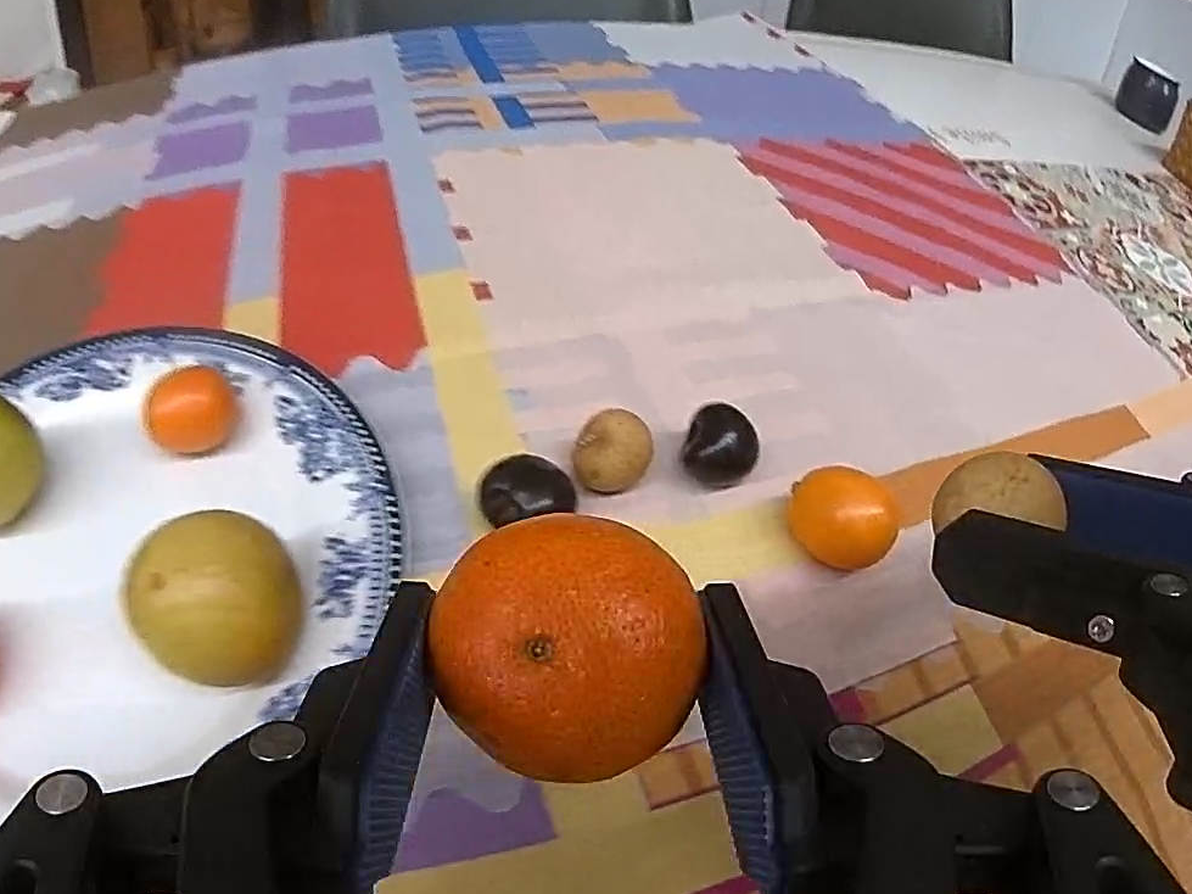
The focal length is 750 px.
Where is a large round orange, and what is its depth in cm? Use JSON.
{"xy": [563, 637], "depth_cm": 9.6}
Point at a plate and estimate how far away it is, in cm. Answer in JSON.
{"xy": [83, 698], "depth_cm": 17.6}
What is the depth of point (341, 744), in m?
0.077
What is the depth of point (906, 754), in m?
0.073
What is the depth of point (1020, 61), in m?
1.388
